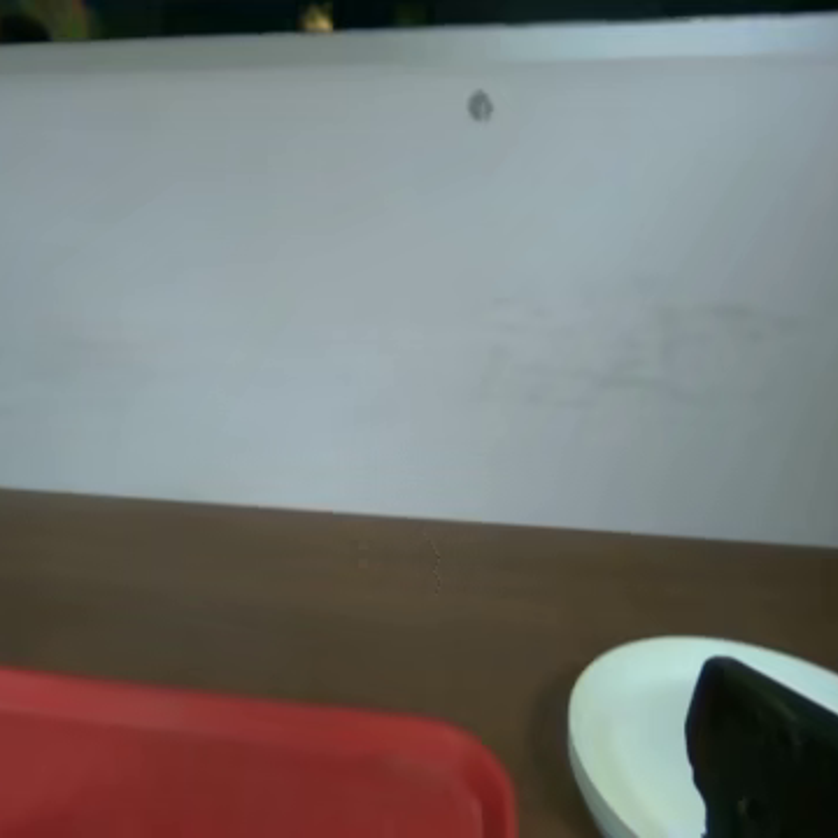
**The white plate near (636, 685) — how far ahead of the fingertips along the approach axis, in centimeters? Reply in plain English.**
Along the gripper's pointing direction, the white plate lies ahead of the fingertips by 25.2 cm.

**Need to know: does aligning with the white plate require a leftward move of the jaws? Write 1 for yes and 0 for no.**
0

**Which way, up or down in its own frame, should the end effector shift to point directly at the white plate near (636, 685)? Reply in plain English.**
In the gripper's own frame, the vertical direction toward the white plate near (636, 685) is down.

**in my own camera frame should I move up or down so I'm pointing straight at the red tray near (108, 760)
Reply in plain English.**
Seen from the hand camera, aiming at the red tray calls for a shift down.

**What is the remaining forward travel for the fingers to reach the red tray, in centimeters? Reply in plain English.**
Moving straight along its axis, the tool tip reaches the level of the red tray after 21.0 cm.

